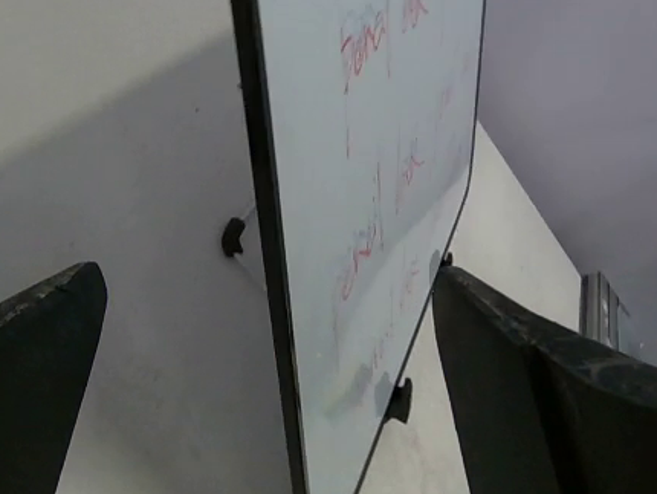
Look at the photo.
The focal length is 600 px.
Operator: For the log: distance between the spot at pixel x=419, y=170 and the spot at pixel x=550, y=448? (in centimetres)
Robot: Close to 28.1 cm.
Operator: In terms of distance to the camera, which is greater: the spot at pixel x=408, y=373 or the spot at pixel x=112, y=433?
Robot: It's the spot at pixel x=408, y=373.
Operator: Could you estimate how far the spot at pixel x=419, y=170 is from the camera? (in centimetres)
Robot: 35.7 cm, roughly.
